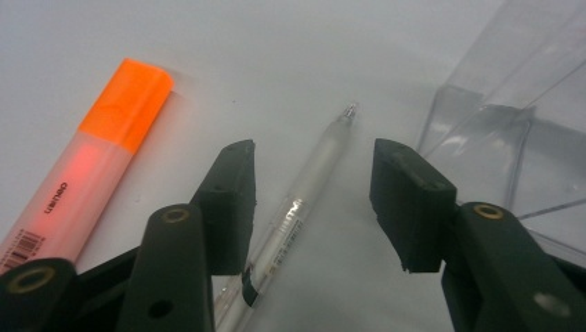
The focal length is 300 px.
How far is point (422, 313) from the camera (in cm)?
11.4
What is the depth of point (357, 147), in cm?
13.8
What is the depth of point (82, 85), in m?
0.148
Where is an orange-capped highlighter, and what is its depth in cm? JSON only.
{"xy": [89, 187], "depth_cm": 11.6}
